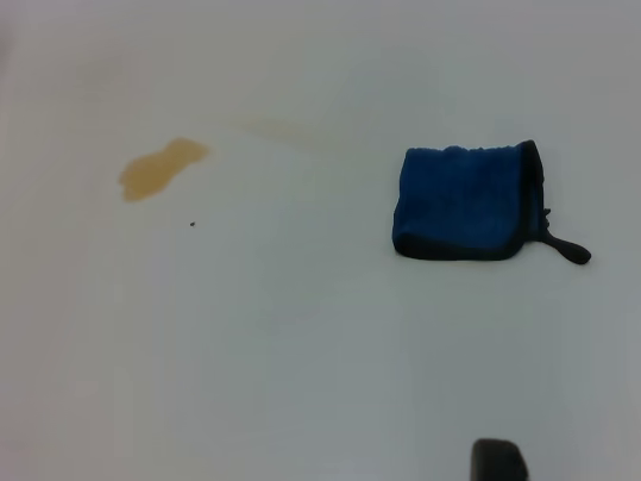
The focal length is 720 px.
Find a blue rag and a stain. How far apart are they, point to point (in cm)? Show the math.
Blue rag: at (471, 202), depth ≈ 58.4 cm
Stain: at (149, 173), depth ≈ 62.7 cm
Offset across the image ≈ 27.4 cm
Depth offset = 62.7 − 58.4 = 4.3 cm
Straight-line distance = √(offset across the image² + depth offset²) = √(27.4² + 4.3²) = 27.7 cm
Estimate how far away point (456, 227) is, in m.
0.57
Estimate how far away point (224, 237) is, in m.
0.59
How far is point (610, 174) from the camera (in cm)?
60.9
